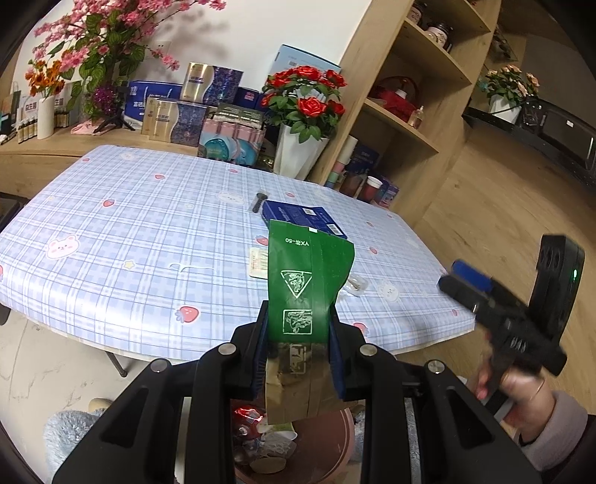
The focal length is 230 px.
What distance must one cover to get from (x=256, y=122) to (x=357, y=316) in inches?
28.55

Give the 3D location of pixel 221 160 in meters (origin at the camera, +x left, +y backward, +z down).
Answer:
(0.241, -0.670, -0.279)

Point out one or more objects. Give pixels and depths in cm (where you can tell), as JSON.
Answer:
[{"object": "white vase", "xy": [301, 149], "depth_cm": 70.8}, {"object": "green tea packet", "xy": [307, 283], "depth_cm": 11.2}, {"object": "pink trash bin", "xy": [324, 439], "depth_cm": 37.6}, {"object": "blue box", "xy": [303, 220]}]

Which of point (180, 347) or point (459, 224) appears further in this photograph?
point (459, 224)

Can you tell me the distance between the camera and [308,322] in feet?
0.35

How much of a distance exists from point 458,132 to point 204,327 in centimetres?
108.5

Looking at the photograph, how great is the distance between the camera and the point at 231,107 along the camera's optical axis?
2.346 feet

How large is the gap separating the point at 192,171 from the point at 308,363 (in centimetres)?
57.8

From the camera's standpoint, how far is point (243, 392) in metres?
0.06

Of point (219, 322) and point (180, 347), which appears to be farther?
point (219, 322)

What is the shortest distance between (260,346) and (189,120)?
2.863 feet

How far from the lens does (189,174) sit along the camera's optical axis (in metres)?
0.52

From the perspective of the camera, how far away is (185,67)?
0.67 meters

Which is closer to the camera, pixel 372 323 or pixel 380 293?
pixel 372 323

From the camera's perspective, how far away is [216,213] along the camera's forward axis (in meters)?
0.43

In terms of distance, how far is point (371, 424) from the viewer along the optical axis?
44 millimetres

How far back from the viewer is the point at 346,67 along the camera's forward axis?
2.362 ft

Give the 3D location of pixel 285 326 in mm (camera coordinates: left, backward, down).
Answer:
(5, -104, 37)
